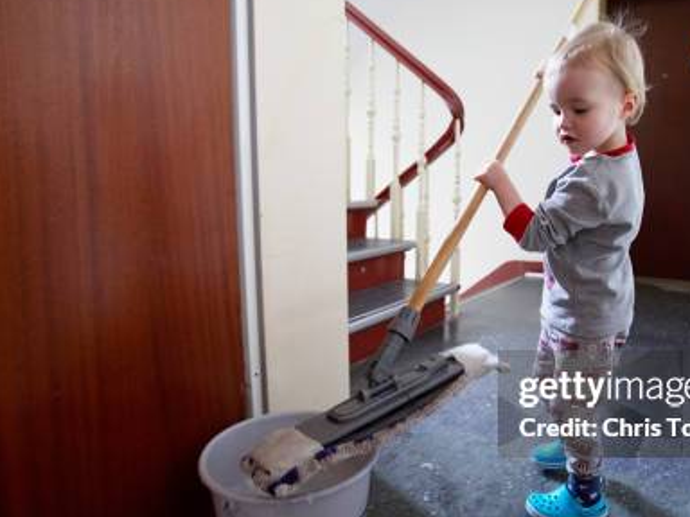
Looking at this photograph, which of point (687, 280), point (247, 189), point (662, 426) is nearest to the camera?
point (247, 189)

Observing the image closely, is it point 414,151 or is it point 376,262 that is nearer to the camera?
point 376,262

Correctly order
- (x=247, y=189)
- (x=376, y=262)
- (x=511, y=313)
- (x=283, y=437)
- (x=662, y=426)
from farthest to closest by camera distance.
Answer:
(x=511, y=313) → (x=376, y=262) → (x=662, y=426) → (x=247, y=189) → (x=283, y=437)

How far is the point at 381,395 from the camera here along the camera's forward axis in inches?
34.1

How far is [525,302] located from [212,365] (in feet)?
7.28

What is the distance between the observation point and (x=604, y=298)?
966 millimetres

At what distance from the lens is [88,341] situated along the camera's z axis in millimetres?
726

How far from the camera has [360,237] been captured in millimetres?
2392

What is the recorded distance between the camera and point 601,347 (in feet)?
3.27

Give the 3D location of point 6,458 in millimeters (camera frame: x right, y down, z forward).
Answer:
(-379, 228, 649)

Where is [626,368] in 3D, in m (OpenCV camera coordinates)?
(0.97, 0.38, 1.78)

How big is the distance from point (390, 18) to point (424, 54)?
1.19ft

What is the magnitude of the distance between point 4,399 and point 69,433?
10cm

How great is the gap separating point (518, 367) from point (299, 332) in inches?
41.4

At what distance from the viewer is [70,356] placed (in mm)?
708

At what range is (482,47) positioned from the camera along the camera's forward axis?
3.48m

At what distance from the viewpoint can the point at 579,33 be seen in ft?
3.27

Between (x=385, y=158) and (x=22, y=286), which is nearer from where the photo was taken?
(x=22, y=286)

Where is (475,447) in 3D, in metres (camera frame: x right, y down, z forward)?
(0.33, 0.47, 1.32)

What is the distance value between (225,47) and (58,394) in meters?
0.55

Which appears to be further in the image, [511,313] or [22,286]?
[511,313]

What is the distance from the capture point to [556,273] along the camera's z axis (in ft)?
3.35

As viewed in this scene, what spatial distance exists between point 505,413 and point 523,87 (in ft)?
8.08
